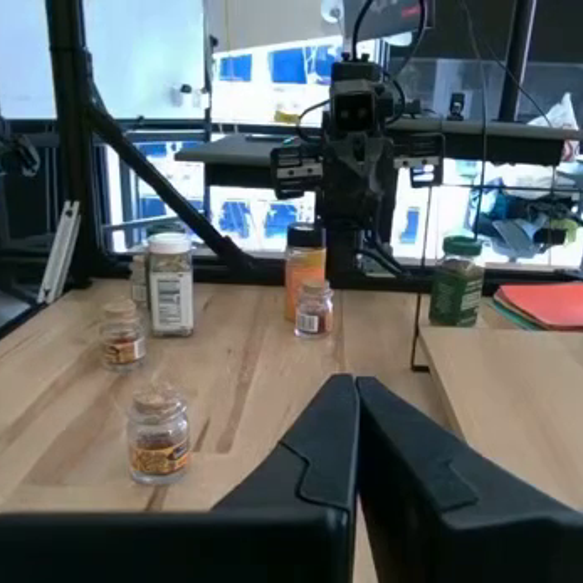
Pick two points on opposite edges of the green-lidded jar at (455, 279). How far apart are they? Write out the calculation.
True span ≈ 5.3 cm
Endpoints: (434, 276), (482, 284)
Span in pixels = √((482 − 434)² + (284 − 276)²) = 49 px
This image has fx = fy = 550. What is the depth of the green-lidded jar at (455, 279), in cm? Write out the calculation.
Depth = focal length × true span ÷ span in pixels = 550 × 5.3 ÷ 49 = 59.5 cm
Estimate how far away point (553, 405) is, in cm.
38.9
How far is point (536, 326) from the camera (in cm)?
63.8
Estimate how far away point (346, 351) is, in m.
0.573
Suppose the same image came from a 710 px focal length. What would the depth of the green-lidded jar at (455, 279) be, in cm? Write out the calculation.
Depth = focal length × true span ÷ span in pixels = 710 × 5.3 ÷ 49 = 76.8 cm
